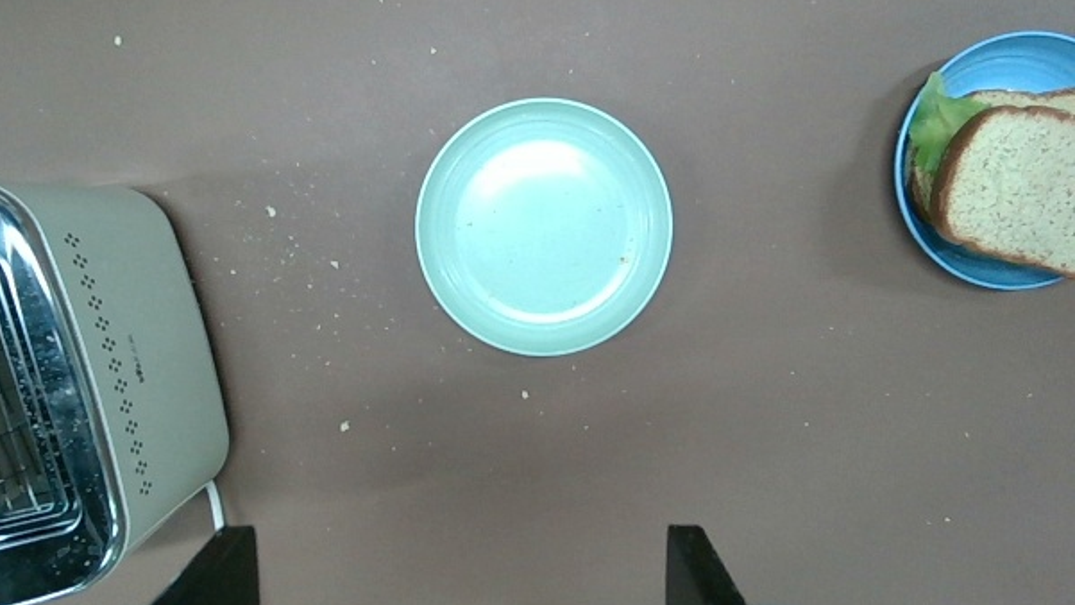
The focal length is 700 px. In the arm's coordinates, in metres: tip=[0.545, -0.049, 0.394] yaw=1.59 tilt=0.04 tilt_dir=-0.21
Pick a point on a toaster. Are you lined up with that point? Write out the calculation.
Toaster: at (79, 423)
Where the gripper would land: (500, 292)
Error right in the image: about -0.235 m
Error up in the image: about -0.043 m
Image right, in the arm's axes = (cos(yaw), sin(yaw)) = (cos(1.59), sin(1.59)) = (-0.019, 1.000)
Image up, in the arm's axes = (-sin(yaw), cos(yaw)) = (-1.000, -0.019)
Move = error right * image right + error up * image up = -0.235 * (-0.019, 1.000) + (-0.043) * (-1.000, -0.019) = (0.047, -0.234) m
Target = tip + move = (0.545, -0.049) + (0.047, -0.234) = (0.592, -0.283) m
Distance to move = sqrt(0.047^2 + (-0.234)^2) = 0.239 m
Lined up (within 0.02 m)? 0.239 >= 0.02, so no
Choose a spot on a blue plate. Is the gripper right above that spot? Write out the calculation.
Blue plate: at (544, 217)
Where the gripper would land: (500, 292)
Error right in the image: about 0.036 m
Error up in the image: about 0.058 m
Image right, in the arm's axes = (cos(yaw), sin(yaw)) = (cos(1.59), sin(1.59)) = (-0.019, 1.000)
Image up, in the arm's axes = (-sin(yaw), cos(yaw)) = (-1.000, -0.019)
Move = error right * image right + error up * image up = 0.036 * (-0.019, 1.000) + 0.058 * (-1.000, -0.019) = (-0.059, 0.035) m
Target = tip + move = (0.545, -0.049) + (-0.059, 0.035) = (0.486, -0.014) m
Distance to move = sqrt((-0.059)^2 + 0.035^2) = 0.069 m
Lined up (within 0.02 m)? 0.069 >= 0.02, so no
